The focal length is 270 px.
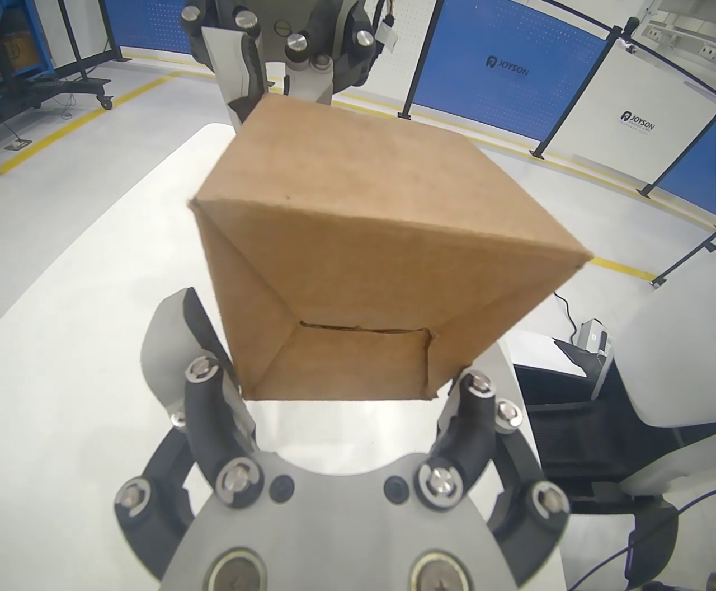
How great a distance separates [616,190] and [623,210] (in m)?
0.501

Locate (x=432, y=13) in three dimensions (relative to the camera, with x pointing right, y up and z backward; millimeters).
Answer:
(745, 2376, -2036)

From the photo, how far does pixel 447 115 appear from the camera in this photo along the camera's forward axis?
2647 millimetres

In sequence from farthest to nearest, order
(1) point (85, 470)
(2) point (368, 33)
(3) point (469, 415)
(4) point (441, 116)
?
(4) point (441, 116) → (1) point (85, 470) → (2) point (368, 33) → (3) point (469, 415)

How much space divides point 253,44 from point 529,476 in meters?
0.170

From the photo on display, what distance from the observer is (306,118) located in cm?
8.0

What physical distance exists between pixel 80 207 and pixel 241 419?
5.583 feet

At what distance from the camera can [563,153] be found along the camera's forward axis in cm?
274.4

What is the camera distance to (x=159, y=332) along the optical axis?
8.6 centimetres

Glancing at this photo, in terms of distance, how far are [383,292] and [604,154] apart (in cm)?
415.3

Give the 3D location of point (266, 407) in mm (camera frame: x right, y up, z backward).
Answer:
(-73, -103, -256)

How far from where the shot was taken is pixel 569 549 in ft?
1.365

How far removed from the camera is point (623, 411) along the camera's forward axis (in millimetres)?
523

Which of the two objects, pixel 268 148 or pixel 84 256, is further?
pixel 84 256

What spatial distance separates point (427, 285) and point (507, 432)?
0.057m

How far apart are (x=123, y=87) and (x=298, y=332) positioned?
10.589 feet

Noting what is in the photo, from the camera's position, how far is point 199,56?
0.112 m

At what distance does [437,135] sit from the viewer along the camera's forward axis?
9.1 centimetres

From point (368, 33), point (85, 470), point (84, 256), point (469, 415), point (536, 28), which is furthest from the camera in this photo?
point (536, 28)

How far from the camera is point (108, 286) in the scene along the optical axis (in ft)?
0.973

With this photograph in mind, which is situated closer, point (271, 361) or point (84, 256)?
point (271, 361)

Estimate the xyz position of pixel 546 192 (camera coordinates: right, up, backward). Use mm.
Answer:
(1765, 933, -2221)

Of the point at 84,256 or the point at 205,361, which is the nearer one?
the point at 205,361
